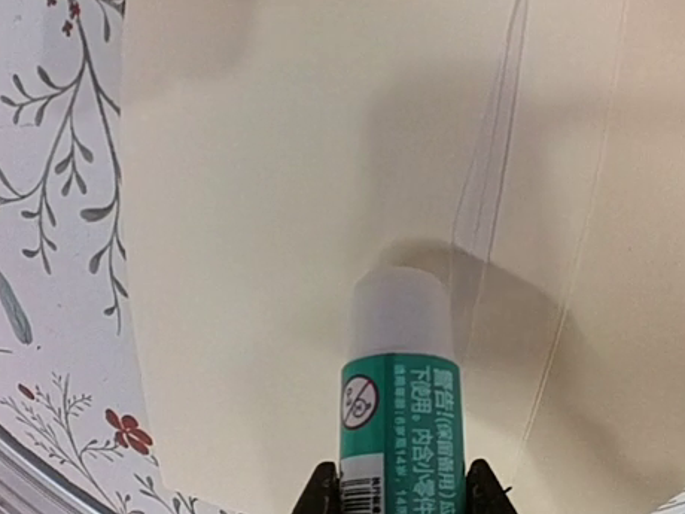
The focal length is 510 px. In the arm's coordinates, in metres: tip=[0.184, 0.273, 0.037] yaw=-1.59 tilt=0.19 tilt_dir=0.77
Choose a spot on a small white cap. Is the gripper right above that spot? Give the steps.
Small white cap: at (399, 303)
Spot straight below the gripper: (418, 395)
Gap right in the image ≈ -0.001 m
Gap up in the image ≈ 0.036 m
Image right, in the arm's axes = (cos(yaw), sin(yaw)) = (cos(-1.59), sin(-1.59)) = (-0.019, -1.000)
Image up, in the arm's axes = (-sin(yaw), cos(yaw)) = (1.000, -0.019)
Move = gap right * image right + gap up * image up = -0.001 * (-0.019, -1.000) + 0.036 * (1.000, -0.019) = (0.036, 0.000) m
Goal = tip + move = (0.184, 0.273) + (0.036, 0.000) = (0.220, 0.273) m
Length of the move = sqrt(0.036^2 + 0.000^2) = 0.036 m
Lined up (within 0.02 m)? 0.036 >= 0.02, so no
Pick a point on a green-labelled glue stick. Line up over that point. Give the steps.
Green-labelled glue stick: at (402, 426)
Spot straight below the gripper: (418, 395)
Gap right in the image ≈ 0.002 m
Gap up in the image ≈ 0.022 m (measured in the arm's xy plane; from this camera angle, the point appears below the landing spot)
Image right, in the arm's axes = (cos(yaw), sin(yaw)) = (cos(-1.59), sin(-1.59)) = (-0.019, -1.000)
Image up, in the arm's axes = (-sin(yaw), cos(yaw)) = (1.000, -0.019)
Move = gap right * image right + gap up * image up = 0.002 * (-0.019, -1.000) + 0.022 * (1.000, -0.019) = (0.022, -0.002) m
Goal = tip + move = (0.184, 0.273) + (0.022, -0.002) = (0.206, 0.271) m
Length of the move = sqrt(0.022^2 + (-0.002)^2) = 0.022 m
Lined up already (within 0.02 m)? 0.022 >= 0.02, so no
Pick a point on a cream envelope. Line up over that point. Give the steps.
Cream envelope: at (316, 131)
Spot straight below the gripper: (418, 395)
Gap right in the image ≈ -0.020 m
Gap up in the image ≈ 0.066 m
Image right, in the arm's axes = (cos(yaw), sin(yaw)) = (cos(-1.59), sin(-1.59)) = (-0.019, -1.000)
Image up, in the arm's axes = (-sin(yaw), cos(yaw)) = (1.000, -0.019)
Move = gap right * image right + gap up * image up = -0.020 * (-0.019, -1.000) + 0.066 * (1.000, -0.019) = (0.066, 0.019) m
Goal = tip + move = (0.184, 0.273) + (0.066, 0.019) = (0.250, 0.292) m
Length of the move = sqrt(0.066^2 + 0.019^2) = 0.069 m
Lined up already (within 0.02 m)? 0.069 >= 0.02, so no
